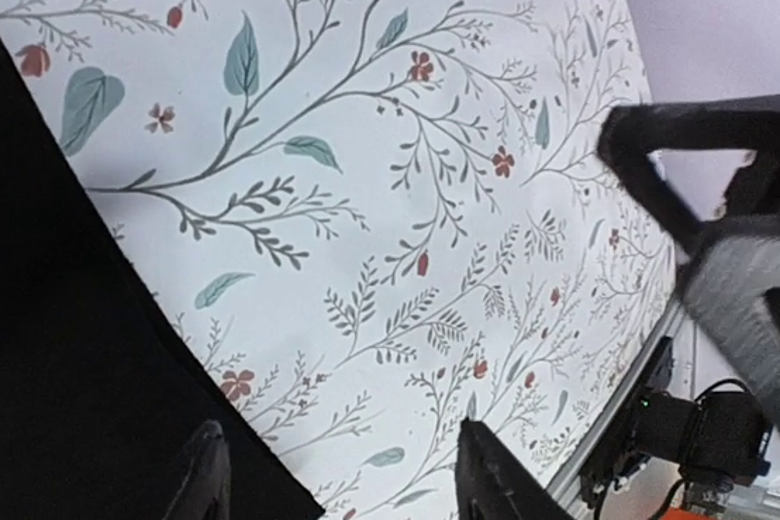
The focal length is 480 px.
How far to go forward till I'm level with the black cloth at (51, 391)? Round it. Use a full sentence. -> Projected onto the approach axis, the distance from the fingertips to the black cloth at (51, 391) comes to 2 centimetres.
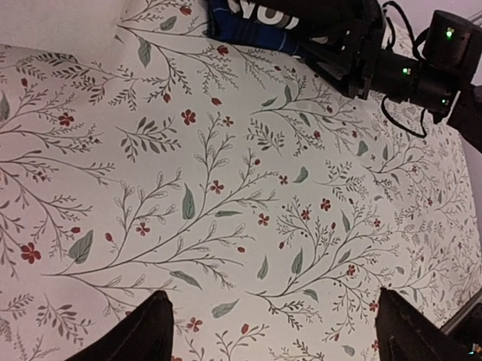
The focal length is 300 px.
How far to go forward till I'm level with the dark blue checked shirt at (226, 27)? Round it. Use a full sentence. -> Projected onto the approach axis, the distance from the fingertips to the dark blue checked shirt at (226, 27) comes to 30 centimetres.
